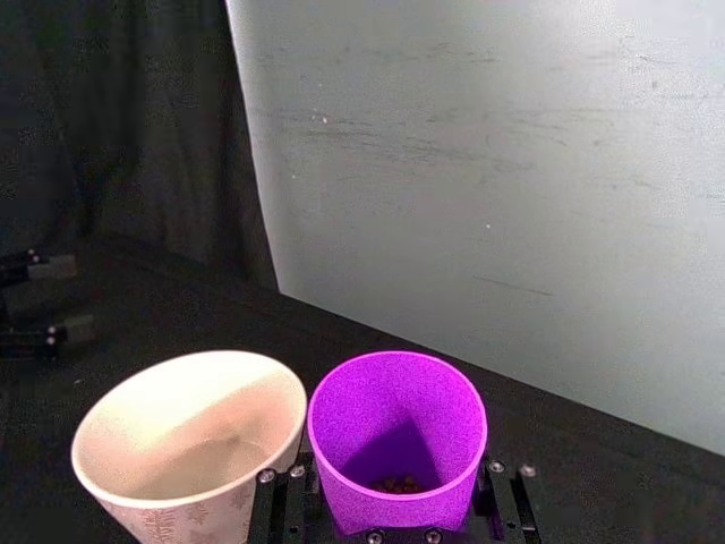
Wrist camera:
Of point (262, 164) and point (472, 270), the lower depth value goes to point (472, 270).
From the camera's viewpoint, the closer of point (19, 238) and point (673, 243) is point (673, 243).
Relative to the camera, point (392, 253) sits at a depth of 828 millimeters.
